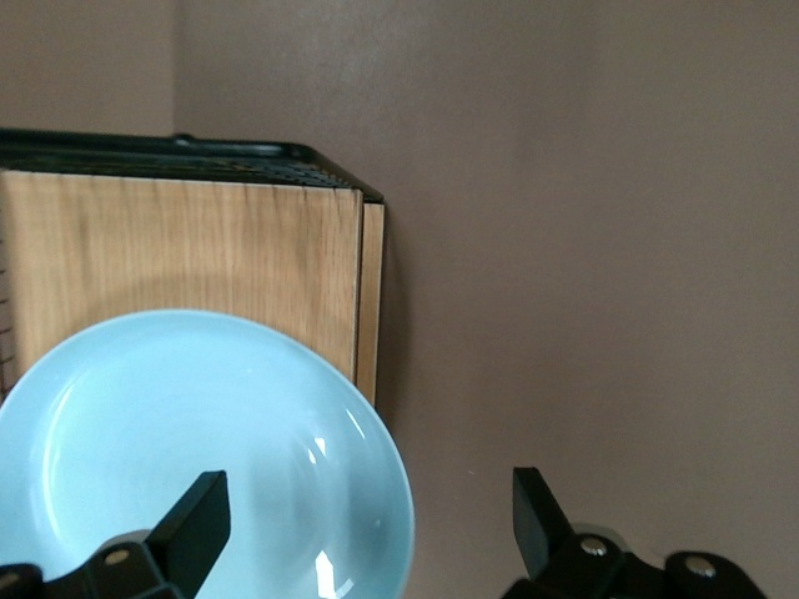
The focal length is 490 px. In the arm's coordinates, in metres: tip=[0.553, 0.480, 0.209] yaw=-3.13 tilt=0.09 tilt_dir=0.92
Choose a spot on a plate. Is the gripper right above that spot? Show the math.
Plate: pixel (189, 437)
Spot straight below the gripper: (380, 428)
Offset right in the image: about -0.082 m
Offset up in the image: about -0.005 m
Image right, in the arm's axes = (cos(yaw), sin(yaw)) = (cos(-3.13), sin(-3.13)) = (-1.000, -0.012)
Image up, in the arm's axes = (-sin(yaw), cos(yaw)) = (0.012, -1.000)
Move = offset right * image right + offset up * image up = -0.082 * (-1.000, -0.012) + (-0.005) * (0.012, -1.000) = (0.082, 0.006) m
New position = tip + move = (0.553, 0.480) + (0.082, 0.006) = (0.635, 0.486) m
Length of the move = sqrt(0.082^2 + 0.006^2) = 0.082 m
Lined up (within 0.02 m)? 0.082 >= 0.02, so no
